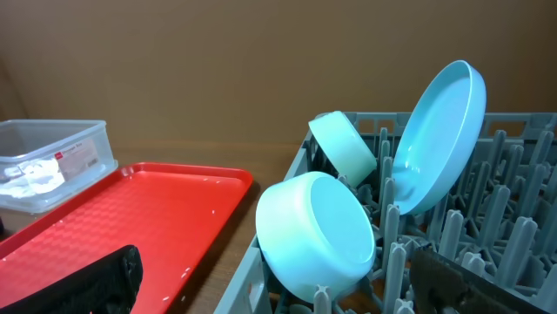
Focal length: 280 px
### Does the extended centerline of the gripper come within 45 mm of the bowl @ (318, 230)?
no

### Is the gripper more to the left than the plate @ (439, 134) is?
yes

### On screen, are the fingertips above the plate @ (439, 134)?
no

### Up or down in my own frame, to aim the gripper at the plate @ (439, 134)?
down

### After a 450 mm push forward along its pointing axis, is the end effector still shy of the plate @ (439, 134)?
no

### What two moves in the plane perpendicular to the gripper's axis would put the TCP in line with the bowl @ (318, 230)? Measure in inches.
right: 1.2 in, down: 2.6 in

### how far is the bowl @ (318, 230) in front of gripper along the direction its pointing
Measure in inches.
3.8 in

